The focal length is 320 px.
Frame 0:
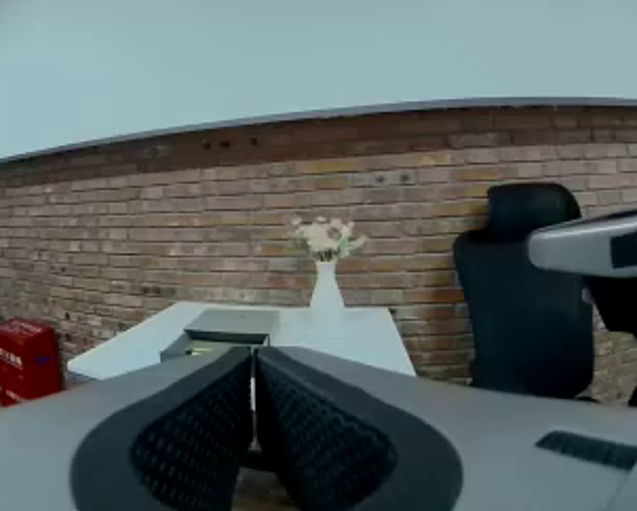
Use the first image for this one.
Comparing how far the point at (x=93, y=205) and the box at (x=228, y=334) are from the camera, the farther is the point at (x=93, y=205).
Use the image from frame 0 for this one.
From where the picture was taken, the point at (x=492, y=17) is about 821mm away.
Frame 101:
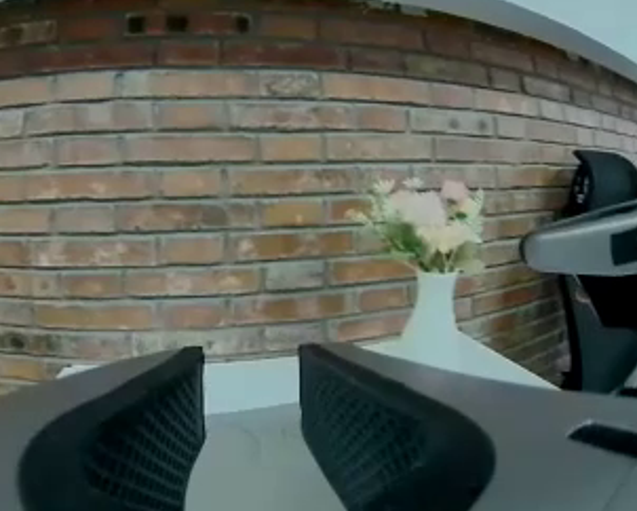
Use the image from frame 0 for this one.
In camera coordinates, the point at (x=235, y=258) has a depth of 1151mm.
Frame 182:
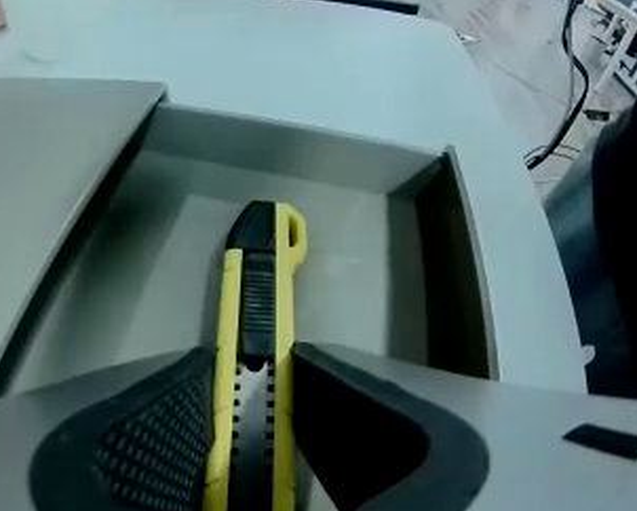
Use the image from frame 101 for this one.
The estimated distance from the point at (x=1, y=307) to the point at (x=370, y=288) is 694mm.
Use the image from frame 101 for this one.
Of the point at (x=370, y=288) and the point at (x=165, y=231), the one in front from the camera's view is the point at (x=165, y=231).
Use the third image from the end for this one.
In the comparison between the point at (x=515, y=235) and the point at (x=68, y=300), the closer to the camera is the point at (x=515, y=235).
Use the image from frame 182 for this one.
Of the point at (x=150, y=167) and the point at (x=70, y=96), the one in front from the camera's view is the point at (x=70, y=96).
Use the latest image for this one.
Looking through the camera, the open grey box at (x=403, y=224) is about 175mm away.
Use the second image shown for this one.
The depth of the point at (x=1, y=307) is 402mm.
